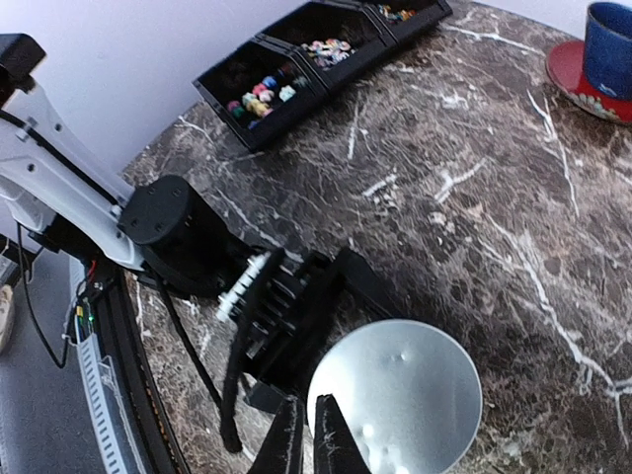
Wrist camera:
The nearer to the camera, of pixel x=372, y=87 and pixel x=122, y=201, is pixel x=122, y=201.
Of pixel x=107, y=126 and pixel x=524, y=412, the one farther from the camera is pixel x=107, y=126.
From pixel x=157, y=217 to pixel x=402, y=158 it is twenty-four centimetres.
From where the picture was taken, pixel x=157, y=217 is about twenty centimetres away.
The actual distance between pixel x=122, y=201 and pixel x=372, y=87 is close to thirty-three centimetres.
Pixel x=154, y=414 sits thirty centimetres from the camera.
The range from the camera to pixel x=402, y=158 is thirty-three centimetres.
